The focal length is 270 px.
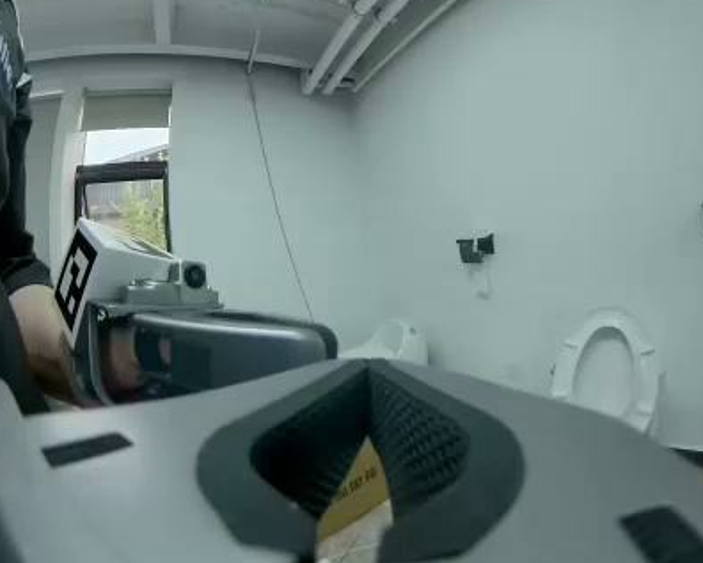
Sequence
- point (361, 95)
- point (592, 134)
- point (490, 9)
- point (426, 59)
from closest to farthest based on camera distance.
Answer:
1. point (592, 134)
2. point (490, 9)
3. point (426, 59)
4. point (361, 95)

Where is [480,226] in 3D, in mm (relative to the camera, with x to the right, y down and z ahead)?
(741, -297, 1416)

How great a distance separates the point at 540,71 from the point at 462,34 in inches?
24.18

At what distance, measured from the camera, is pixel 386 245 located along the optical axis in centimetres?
218.1

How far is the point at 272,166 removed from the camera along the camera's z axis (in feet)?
6.364

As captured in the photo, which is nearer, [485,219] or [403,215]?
[485,219]

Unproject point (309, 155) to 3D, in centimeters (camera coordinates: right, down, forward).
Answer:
(-36.3, -105.2, 207.2)

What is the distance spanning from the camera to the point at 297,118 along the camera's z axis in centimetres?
200.5

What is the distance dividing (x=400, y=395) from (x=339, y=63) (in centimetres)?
240.0

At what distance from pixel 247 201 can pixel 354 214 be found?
89.7 cm

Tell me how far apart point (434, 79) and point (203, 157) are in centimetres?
175.3

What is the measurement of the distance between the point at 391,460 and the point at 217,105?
2.417 meters

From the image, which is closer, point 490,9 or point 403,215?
point 490,9

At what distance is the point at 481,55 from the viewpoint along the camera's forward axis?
107.7 cm

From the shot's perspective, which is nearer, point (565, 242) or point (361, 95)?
point (565, 242)

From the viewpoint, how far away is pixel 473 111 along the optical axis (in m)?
1.247

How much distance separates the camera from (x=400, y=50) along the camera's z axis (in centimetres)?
156.2

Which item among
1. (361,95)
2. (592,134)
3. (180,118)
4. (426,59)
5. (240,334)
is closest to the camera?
(240,334)

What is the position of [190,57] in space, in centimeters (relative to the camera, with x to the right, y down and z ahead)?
(-139.5, -179.3, 155.6)

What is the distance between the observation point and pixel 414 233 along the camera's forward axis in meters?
1.881

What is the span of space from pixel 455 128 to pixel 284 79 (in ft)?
5.359

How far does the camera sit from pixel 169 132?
5.149 feet

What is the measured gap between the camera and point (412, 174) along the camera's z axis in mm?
1771
